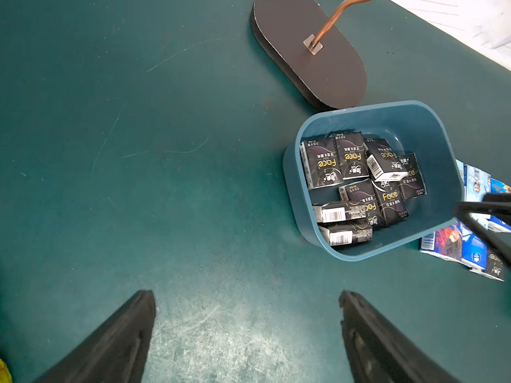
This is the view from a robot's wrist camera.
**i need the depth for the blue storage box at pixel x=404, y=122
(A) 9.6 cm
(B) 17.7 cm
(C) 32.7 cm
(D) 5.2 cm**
C

